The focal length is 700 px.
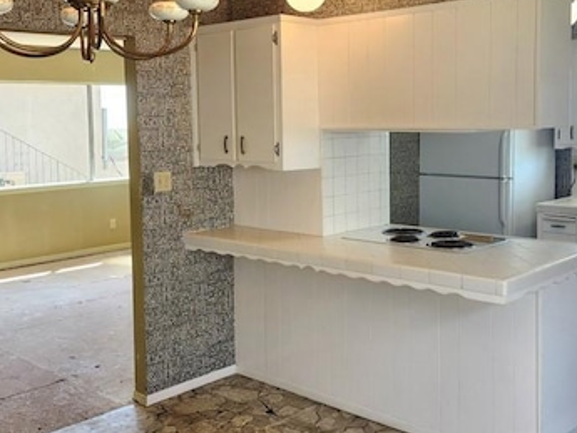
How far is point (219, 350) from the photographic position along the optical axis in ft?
14.4

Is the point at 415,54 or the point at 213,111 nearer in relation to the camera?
the point at 415,54

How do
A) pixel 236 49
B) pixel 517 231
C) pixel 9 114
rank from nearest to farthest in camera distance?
pixel 236 49 < pixel 517 231 < pixel 9 114

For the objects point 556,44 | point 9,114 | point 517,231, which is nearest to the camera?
point 556,44

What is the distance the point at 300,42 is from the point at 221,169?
1.01m

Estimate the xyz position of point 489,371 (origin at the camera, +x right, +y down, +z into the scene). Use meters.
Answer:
(0.91, 0.70, 3.25)

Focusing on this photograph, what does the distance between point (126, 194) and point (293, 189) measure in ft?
16.8

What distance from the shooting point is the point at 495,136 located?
4.98m

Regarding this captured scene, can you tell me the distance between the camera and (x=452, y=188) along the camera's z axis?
5211mm

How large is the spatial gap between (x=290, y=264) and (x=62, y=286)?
4072 mm

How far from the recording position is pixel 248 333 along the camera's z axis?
4390mm

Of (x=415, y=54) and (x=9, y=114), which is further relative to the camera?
(x=9, y=114)

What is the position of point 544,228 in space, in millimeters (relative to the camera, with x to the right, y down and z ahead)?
(1880, 80, 5189)

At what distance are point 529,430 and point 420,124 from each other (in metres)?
1.45

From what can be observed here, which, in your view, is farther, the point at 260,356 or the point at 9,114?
the point at 9,114

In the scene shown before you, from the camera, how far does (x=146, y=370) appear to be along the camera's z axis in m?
4.04

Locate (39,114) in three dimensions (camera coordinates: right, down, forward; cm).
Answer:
(-297, -122, 824)

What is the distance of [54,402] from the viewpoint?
4138mm

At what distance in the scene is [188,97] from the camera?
4.08 m

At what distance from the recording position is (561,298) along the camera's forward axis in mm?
3217

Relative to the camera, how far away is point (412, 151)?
533cm

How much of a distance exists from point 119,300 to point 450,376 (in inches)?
152

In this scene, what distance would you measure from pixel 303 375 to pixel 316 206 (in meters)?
0.98
